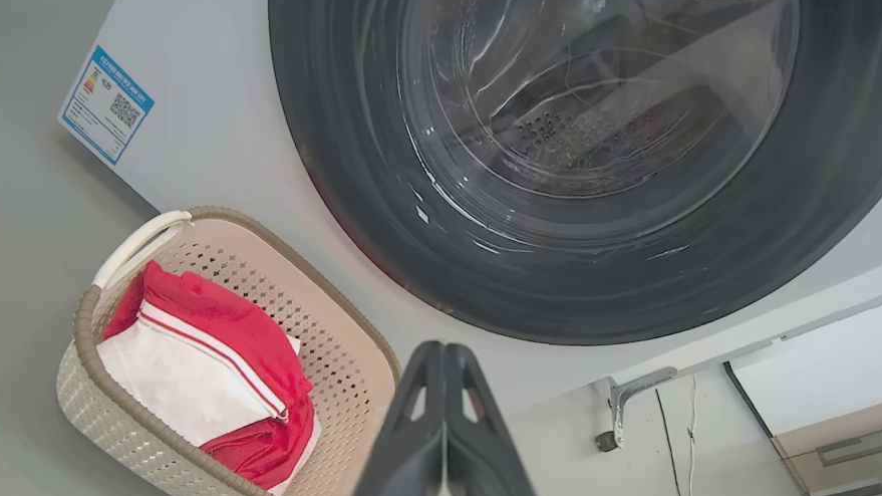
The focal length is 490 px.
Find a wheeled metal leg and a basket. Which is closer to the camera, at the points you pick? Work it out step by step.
Wheeled metal leg: pixel (628, 389), depth ≈ 132.7 cm
Basket: pixel (209, 241), depth ≈ 45.8 cm
Depths: 45.8 < 132.7
Closer to the camera: basket
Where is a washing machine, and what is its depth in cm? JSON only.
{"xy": [619, 143], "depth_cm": 42.8}
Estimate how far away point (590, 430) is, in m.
1.26
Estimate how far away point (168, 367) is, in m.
0.41
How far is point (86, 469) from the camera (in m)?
0.40
